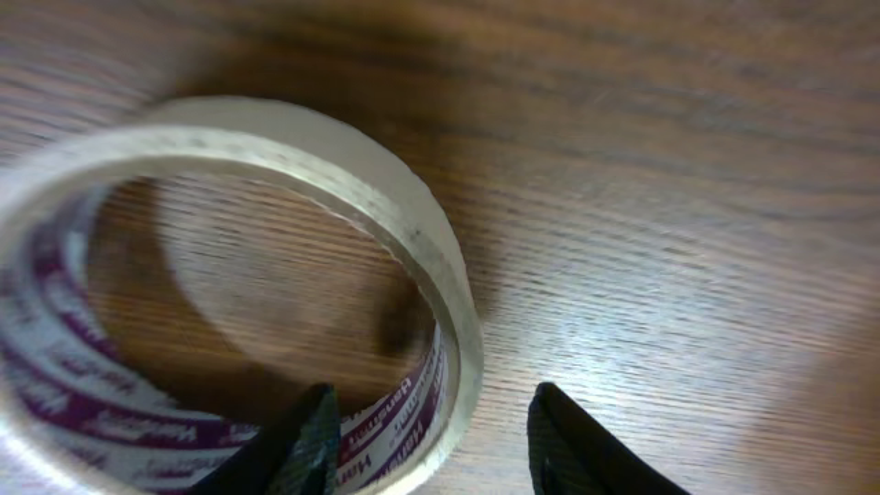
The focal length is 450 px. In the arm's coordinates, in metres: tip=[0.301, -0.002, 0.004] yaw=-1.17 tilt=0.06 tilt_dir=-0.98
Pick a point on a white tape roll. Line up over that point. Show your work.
White tape roll: at (145, 446)
Where the gripper would land: (438, 405)
Offset right in the image ≈ -0.066 m
Offset up in the image ≈ -0.013 m
Image right, in the arm's axes = (cos(yaw), sin(yaw)) = (cos(-1.17), sin(-1.17)) = (0.390, -0.921)
Image up, in the arm's axes = (-sin(yaw), cos(yaw)) = (0.921, 0.390)
Move = offset right × image right + offset up × image up = -0.066 × (0.390, -0.921) + (-0.013) × (0.921, 0.390) = (-0.038, 0.056) m
Target = tip + move = (0.301, -0.002) + (-0.038, 0.056) = (0.263, 0.054) m
Distance to move = √((-0.038)² + 0.056²) = 0.068 m
Lined up to begin with (within 0.02 m)? 0.068 ≥ 0.02, so no
